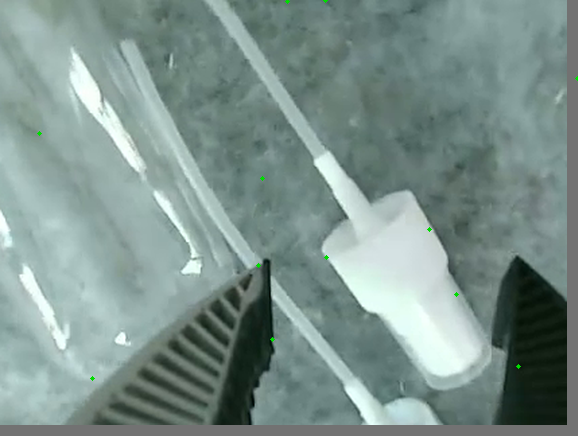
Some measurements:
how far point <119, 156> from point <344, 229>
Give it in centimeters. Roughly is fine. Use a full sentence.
The distance of point <119, 156> from point <344, 229> is about 6cm.

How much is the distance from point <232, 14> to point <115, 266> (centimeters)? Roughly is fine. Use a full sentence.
In the real scene, point <232, 14> and point <115, 266> are separated by 7cm, point to point.

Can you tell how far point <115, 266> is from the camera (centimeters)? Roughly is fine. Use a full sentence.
The z-distance from the camera to point <115, 266> is 16cm.

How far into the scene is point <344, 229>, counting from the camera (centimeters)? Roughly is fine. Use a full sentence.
Point <344, 229> lies at roughly 14cm from the camera.

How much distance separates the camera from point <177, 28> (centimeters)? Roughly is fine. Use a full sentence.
The distance between the camera and point <177, 28> comes out to 15cm.

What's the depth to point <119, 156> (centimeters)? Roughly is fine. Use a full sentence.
From the viewpoint of this photo, point <119, 156> is 16cm away.

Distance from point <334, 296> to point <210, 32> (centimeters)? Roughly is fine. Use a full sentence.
A straight line from point <210, 32> to point <334, 296> would be 7cm long.

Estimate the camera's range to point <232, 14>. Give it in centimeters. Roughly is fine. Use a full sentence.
The range from the camera to point <232, 14> is 15cm.

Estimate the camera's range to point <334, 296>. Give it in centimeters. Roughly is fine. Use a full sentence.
The estimated depth of point <334, 296> from the camera is 15cm.

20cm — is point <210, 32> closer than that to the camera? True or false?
True

